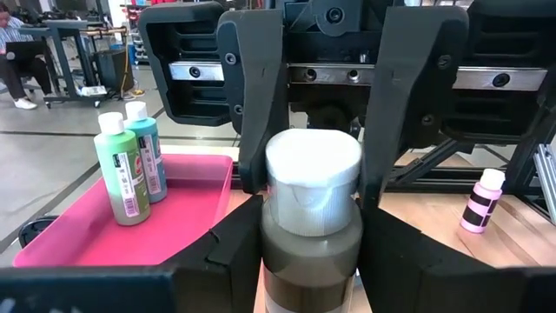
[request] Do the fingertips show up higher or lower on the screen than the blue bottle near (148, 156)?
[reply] lower
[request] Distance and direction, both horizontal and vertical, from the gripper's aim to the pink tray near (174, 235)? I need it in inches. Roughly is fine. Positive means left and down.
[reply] 6, 7
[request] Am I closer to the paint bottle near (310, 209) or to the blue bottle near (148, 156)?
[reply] paint bottle
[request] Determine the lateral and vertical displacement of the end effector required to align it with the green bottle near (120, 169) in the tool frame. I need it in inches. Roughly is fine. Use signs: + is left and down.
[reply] 9, 3
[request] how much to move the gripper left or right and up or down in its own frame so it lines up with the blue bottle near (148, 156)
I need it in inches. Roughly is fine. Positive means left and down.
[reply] 8, 3
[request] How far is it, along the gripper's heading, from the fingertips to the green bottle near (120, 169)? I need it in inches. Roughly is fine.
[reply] 10
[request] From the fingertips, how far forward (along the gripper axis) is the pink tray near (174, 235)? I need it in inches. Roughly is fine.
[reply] 10
